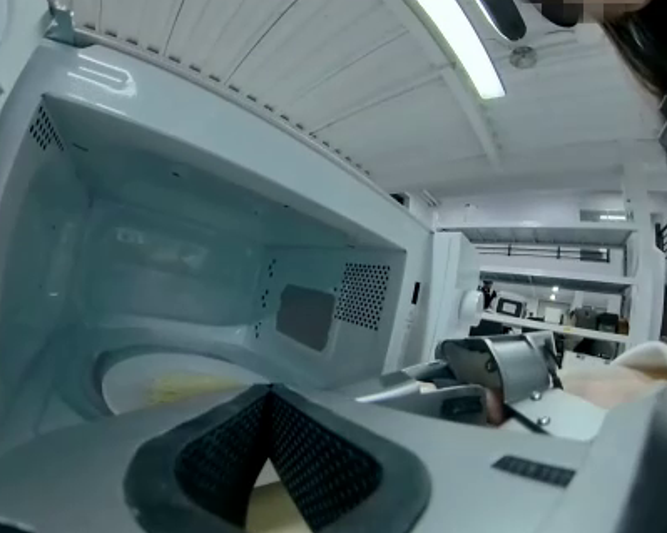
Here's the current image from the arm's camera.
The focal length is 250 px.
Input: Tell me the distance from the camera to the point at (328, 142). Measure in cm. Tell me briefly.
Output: 327.7 cm, roughly.
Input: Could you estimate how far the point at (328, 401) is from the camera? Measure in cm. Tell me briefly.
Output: About 8.9 cm from the camera.
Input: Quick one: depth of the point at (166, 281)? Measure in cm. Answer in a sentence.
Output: The camera is 31.4 cm from the point at (166, 281).
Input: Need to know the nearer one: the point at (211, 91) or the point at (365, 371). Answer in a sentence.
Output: The point at (211, 91) is in front.
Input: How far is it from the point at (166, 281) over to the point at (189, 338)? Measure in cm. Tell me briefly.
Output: Close to 9.6 cm.
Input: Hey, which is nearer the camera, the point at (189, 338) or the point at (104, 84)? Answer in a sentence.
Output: The point at (104, 84) is the nearer one.
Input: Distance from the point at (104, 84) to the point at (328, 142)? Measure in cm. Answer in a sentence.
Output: My estimate is 358.9 cm.
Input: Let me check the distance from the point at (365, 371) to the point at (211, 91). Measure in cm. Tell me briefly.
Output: Just about 25.2 cm.
